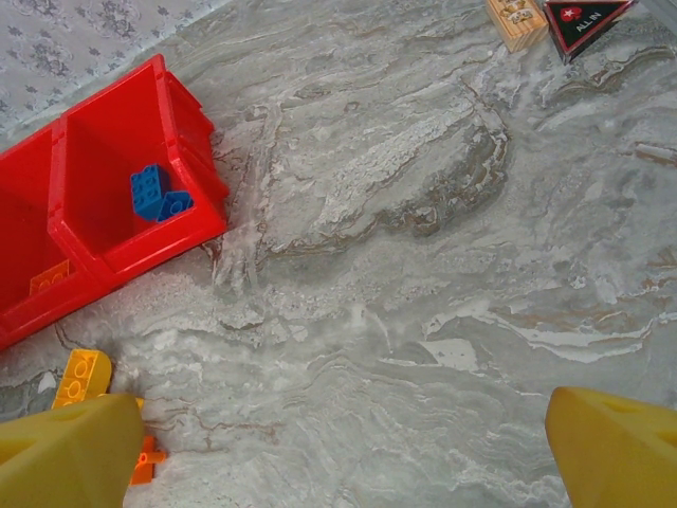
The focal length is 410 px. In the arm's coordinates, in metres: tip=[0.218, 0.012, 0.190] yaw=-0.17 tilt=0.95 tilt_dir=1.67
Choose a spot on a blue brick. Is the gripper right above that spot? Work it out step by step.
Blue brick: pixel (151, 184)
Where the gripper would land: (452, 436)
Error right in the image ≈ -0.247 m
Error up in the image ≈ 0.227 m
Image right, in the arm's axes = (cos(yaw), sin(yaw)) = (cos(-0.17), sin(-0.17)) = (0.986, -0.169)
Image up, in the arm's axes = (-sin(yaw), cos(yaw)) = (0.169, 0.986)
Move = error right × image right + error up × image up = -0.247 × (0.986, -0.169) + 0.227 × (0.169, 0.986) = (-0.205, 0.266) m
Goal = tip + move = (0.218, 0.012) + (-0.205, 0.266) = (0.013, 0.278) m
Distance to move = √((-0.205)² + 0.266²) = 0.336 m
Lined up (within 0.02 m)? 0.336 ≥ 0.02, so no
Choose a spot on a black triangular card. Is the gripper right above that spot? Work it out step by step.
Black triangular card: pixel (579, 23)
Where the gripper would land: (452, 436)
Error right in the image ≈ 0.137 m
Error up in the image ≈ 0.285 m
Image right, in the arm's axes = (cos(yaw), sin(yaw)) = (cos(-0.17), sin(-0.17)) = (0.986, -0.169)
Image up, in the arm's axes = (-sin(yaw), cos(yaw)) = (0.169, 0.986)
Move = error right × image right + error up × image up = 0.137 × (0.986, -0.169) + 0.285 × (0.169, 0.986) = (0.183, 0.258) m
Goal = tip + move = (0.218, 0.012) + (0.183, 0.258) = (0.401, 0.270) m
Distance to move = √(0.183² + 0.258²) = 0.316 m
Lined up (within 0.02 m)? 0.316 ≥ 0.02, so no
